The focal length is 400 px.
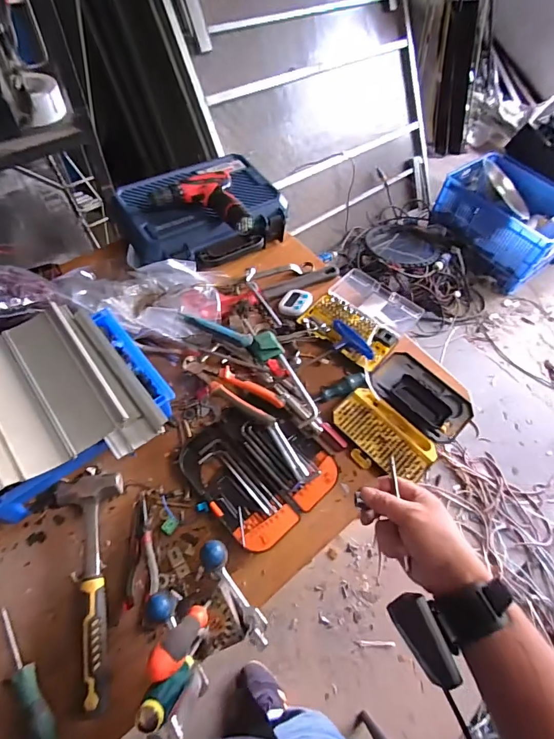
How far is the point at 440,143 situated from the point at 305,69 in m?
1.12

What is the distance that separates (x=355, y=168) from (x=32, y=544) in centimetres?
178.0

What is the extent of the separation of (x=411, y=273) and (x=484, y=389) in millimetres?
566

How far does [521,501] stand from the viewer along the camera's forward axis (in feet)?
4.36

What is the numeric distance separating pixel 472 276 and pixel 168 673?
6.581ft

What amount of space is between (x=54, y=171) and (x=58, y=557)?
0.98m

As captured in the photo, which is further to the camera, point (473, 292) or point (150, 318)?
point (473, 292)

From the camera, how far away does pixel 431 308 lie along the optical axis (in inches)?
68.48

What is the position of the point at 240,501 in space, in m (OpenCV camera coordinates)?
(-0.057, 0.209, 0.626)

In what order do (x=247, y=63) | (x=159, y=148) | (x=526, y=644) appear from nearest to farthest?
1. (x=526, y=644)
2. (x=247, y=63)
3. (x=159, y=148)

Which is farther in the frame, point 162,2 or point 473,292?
point 473,292

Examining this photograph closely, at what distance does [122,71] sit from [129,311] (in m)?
1.33

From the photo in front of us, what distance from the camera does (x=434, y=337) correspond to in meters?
1.73

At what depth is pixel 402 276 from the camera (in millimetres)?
1693

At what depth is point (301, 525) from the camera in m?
0.63

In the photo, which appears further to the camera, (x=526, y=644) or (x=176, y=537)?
(x=176, y=537)

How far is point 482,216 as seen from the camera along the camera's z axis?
1780 mm

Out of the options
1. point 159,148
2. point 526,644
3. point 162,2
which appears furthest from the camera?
point 159,148

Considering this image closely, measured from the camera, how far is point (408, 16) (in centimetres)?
173.1

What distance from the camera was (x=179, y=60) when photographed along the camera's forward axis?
1.27 metres

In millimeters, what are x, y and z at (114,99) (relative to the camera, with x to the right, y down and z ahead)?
(-665, -1103, 1613)

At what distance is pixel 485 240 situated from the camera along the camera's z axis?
1.82 m

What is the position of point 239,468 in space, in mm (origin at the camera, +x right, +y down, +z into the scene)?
(-62, 162, 649)
